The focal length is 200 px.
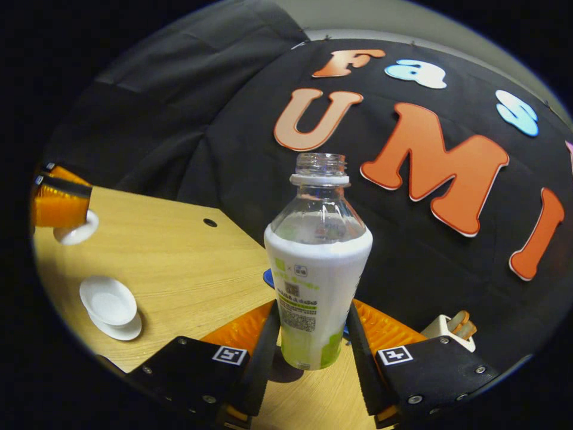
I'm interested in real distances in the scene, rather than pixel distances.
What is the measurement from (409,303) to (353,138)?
545 mm

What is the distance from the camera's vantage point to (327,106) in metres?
0.530

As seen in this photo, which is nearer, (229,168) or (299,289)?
(299,289)

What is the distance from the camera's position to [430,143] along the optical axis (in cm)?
37.3

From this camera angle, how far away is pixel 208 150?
742 mm

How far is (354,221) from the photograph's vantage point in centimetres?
8.8

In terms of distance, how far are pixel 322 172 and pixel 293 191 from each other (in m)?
0.516

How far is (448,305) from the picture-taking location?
1.039 ft

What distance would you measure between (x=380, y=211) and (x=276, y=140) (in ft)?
1.422

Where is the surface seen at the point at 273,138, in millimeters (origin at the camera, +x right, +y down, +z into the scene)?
(-54, -303, 626)

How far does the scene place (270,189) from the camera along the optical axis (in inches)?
25.17

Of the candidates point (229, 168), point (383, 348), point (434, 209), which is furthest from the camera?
point (229, 168)

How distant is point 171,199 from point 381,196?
34.99 inches

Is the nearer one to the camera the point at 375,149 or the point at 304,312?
the point at 304,312

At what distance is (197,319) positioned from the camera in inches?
9.70

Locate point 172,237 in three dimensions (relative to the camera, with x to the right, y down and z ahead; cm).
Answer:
(-30.1, 6.4, 43.4)

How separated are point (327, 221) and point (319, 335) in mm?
85

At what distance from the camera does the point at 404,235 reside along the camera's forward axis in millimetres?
399

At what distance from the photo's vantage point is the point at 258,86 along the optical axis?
0.647 m

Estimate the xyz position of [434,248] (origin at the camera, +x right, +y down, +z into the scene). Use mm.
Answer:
(359, 93, 359)

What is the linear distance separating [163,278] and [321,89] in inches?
30.20

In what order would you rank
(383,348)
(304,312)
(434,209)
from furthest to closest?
1. (434,209)
2. (304,312)
3. (383,348)
